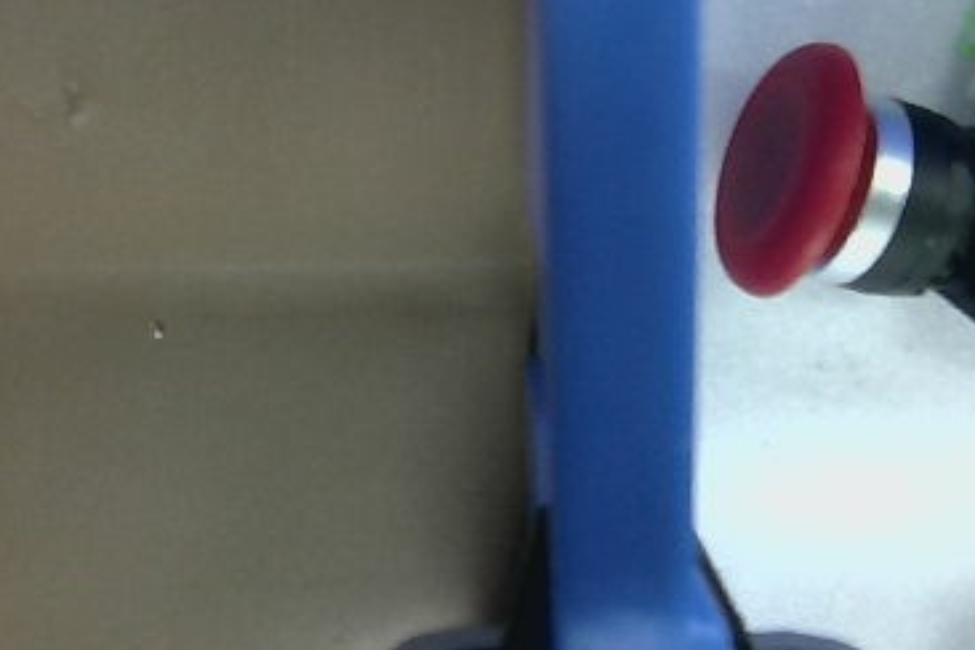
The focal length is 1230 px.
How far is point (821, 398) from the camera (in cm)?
23.1
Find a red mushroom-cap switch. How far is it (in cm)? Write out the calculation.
Position in the image: (797, 155)
Opposite edges: (756, 291), (838, 46)
Apparent size = √((838 − 756)² + (291 − 46)²) = 258 px
Actual size ≈ 3.9 cm
Depth = focal length × actual size / apparent size = 1230 × 3.9 / 258 = 18.6 cm
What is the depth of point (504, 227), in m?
0.23
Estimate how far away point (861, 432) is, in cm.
23.4
